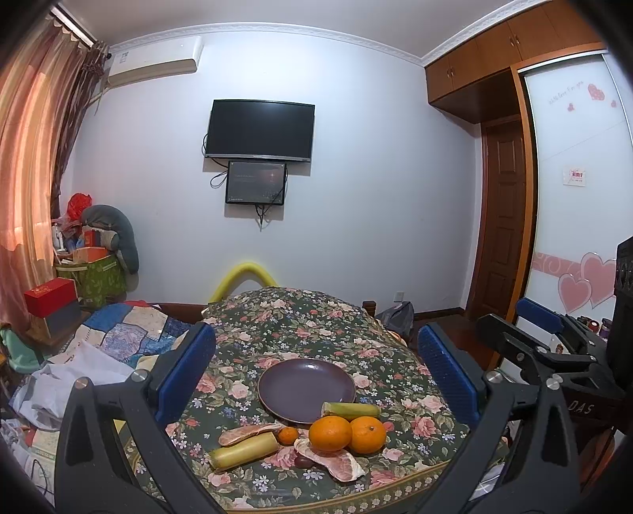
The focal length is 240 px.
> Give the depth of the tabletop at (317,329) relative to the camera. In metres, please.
Approximately 0.77 m.
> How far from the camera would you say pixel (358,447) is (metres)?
Maybe 0.28 m.
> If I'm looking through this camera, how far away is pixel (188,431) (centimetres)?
Approximately 27 cm.
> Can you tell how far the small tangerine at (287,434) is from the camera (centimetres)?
Depth: 30 cm.
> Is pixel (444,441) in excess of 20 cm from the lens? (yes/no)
yes
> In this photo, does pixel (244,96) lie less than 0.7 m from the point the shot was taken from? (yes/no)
no
